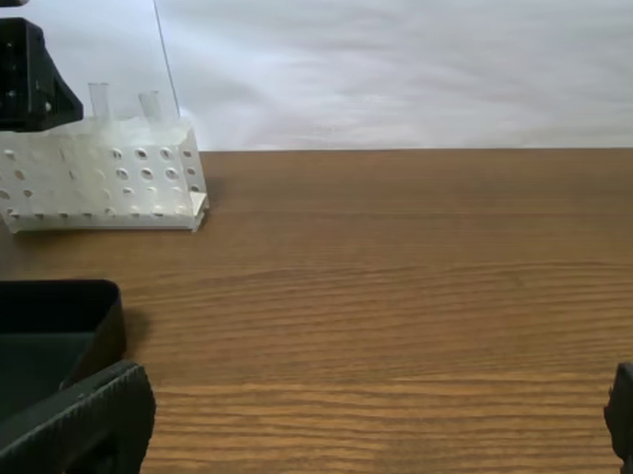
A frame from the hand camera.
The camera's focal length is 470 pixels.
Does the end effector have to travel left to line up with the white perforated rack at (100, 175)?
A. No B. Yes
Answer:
B
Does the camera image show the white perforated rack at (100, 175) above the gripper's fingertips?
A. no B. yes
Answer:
B
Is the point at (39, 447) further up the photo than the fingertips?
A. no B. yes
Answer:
A
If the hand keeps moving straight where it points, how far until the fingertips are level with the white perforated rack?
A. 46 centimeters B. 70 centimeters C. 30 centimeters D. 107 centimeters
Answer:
C
